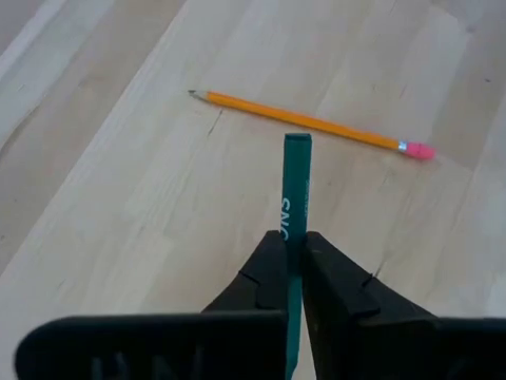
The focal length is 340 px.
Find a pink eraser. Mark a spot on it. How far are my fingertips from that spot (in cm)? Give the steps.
Where the fingertips would meet: at (298, 253), depth ≈ 11.0 cm
Pink eraser: at (419, 151), depth ≈ 27.8 cm
Forward = object depth − fingertip depth = 27.8 − 11.0 = 16.8 cm
Right of the fingertips ≈ 11.5 cm
Down from the fingertips ≈ -5.4 cm
Straight-line distance = √(forward² + right² + down²) = √(16.8² + 11.5² + (-5.4)²) = 21.1 cm
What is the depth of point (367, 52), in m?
0.297
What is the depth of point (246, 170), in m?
0.267
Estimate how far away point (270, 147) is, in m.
0.272
